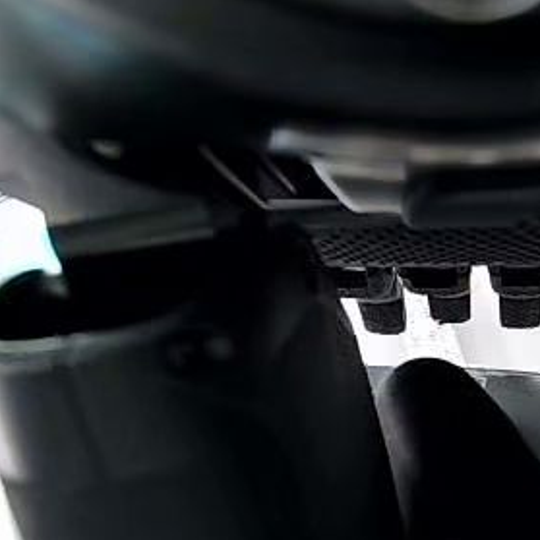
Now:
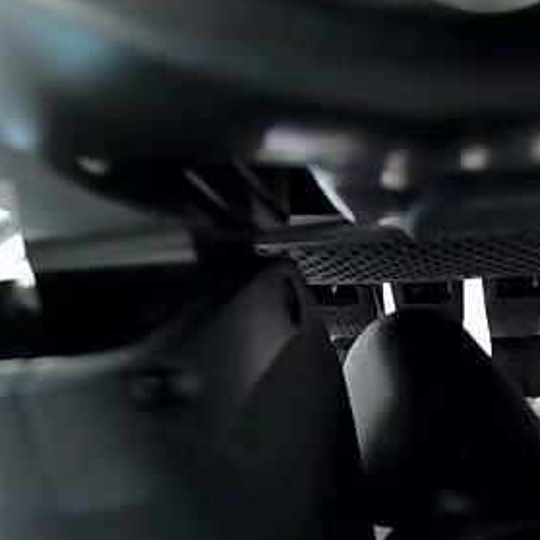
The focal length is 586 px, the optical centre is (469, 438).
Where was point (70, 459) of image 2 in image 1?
moved
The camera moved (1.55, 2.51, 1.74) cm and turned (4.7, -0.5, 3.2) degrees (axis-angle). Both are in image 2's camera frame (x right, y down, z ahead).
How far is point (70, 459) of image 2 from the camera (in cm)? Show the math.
In image 1: it moved, so can't triangulate
Depth ≈ 4.1 cm
